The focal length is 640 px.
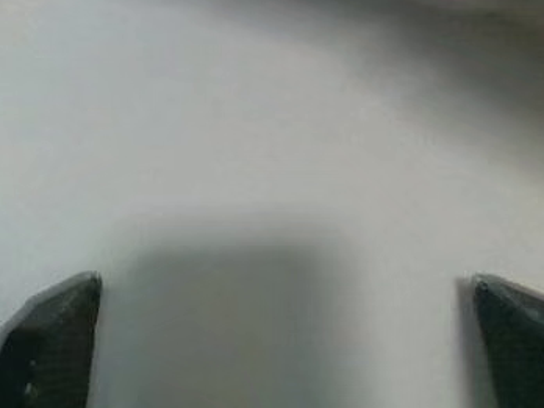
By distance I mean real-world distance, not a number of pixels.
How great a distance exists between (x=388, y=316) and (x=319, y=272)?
0.051 feet

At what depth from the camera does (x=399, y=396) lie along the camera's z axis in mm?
107

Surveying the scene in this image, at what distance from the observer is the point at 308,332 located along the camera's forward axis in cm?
11.6

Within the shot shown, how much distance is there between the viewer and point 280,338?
0.383 feet

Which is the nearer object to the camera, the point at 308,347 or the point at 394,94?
the point at 308,347

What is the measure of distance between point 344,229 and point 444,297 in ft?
0.08

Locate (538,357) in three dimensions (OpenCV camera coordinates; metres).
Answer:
(0.036, 0.021, 0.088)

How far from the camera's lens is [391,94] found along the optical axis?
141 millimetres

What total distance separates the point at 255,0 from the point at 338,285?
88 millimetres

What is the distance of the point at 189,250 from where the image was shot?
129 millimetres

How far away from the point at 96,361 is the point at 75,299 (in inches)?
1.13

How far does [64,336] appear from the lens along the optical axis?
0.295 ft

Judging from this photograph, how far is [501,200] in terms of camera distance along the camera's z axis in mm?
121

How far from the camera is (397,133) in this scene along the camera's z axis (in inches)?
5.33

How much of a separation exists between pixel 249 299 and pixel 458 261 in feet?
0.13

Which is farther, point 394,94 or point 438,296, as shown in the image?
point 394,94

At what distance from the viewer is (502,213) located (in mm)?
120

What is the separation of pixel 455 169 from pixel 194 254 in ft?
0.18

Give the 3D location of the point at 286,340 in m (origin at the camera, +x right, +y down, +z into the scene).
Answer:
(0.003, 0.025, 0.116)

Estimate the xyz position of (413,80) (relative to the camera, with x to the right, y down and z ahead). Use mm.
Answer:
(31, -27, 141)
